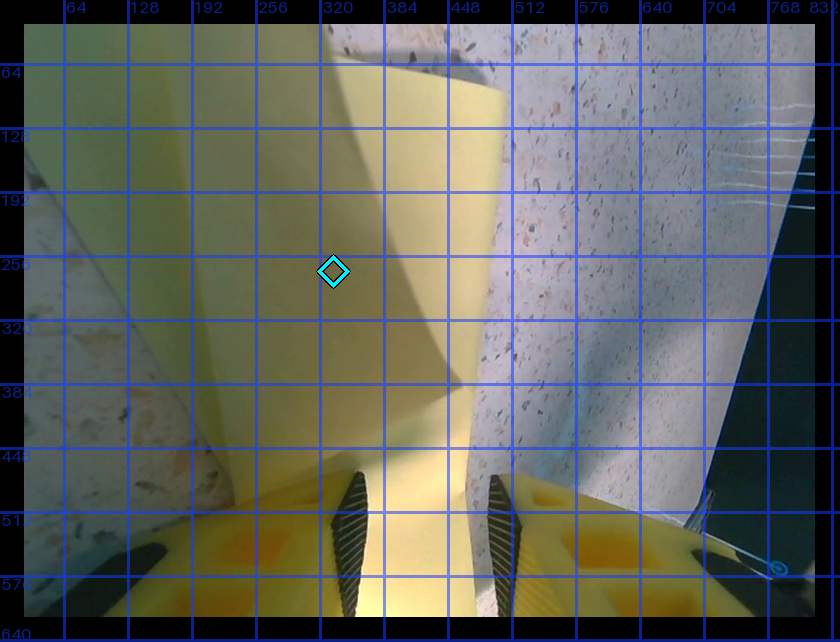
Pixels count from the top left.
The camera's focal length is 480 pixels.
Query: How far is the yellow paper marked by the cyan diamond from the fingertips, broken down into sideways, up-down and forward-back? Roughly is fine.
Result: Left by 15 mm, then up by 44 mm, then forward by 5 mm.
